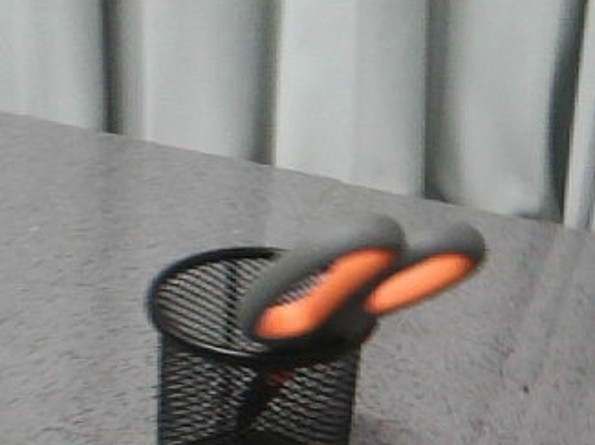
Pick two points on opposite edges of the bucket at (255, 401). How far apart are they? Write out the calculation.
Actual span: about 7.5 cm
Opposite edges: (159, 406), (355, 400)
Apparent span = sqrt((355 - 159)^2 + (406 - 400)^2) = 196 px
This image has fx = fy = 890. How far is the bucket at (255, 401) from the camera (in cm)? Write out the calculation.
Depth = focal length * actual span / apparent span = 890 * 7.5 / 196 = 34.1 cm
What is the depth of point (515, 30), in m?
0.700
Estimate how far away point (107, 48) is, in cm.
76.7
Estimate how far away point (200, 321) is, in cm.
37.6
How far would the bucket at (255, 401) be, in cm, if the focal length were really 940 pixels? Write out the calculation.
Depth = focal length * actual span / apparent span = 940 * 7.5 / 196 = 36.0 cm
